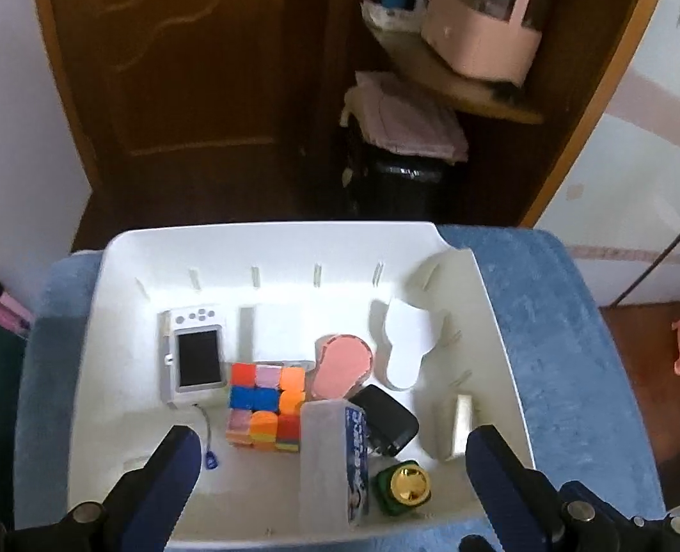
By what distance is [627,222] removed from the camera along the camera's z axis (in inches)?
34.04

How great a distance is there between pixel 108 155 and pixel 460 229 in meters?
1.21

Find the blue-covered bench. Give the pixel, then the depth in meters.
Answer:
[572,346], 0.373 meters

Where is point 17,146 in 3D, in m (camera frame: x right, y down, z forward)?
(-0.803, -0.365, 0.709)

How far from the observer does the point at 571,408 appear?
330mm

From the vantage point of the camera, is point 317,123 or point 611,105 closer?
point 611,105

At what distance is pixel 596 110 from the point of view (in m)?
0.55

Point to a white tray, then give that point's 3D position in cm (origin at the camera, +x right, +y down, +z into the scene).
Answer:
(495, 359), at (11.6, 6.0, 27.2)

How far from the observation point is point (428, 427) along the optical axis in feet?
1.00

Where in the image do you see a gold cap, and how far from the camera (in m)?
(405, 487), 0.239 m

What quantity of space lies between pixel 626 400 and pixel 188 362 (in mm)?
453

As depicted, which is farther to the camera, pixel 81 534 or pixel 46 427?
pixel 46 427

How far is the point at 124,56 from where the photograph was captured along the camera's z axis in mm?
879

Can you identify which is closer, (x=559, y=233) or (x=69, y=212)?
(x=559, y=233)

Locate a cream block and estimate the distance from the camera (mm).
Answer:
(463,417), 274 mm

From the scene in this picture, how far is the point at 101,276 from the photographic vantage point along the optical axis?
0.844 feet

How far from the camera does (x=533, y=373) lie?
0.35 meters

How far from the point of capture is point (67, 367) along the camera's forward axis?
291 millimetres

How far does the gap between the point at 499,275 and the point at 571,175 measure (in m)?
0.47

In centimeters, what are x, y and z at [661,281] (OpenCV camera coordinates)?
(129.2, -2.8, 119.7)

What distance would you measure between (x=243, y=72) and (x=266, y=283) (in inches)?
36.57
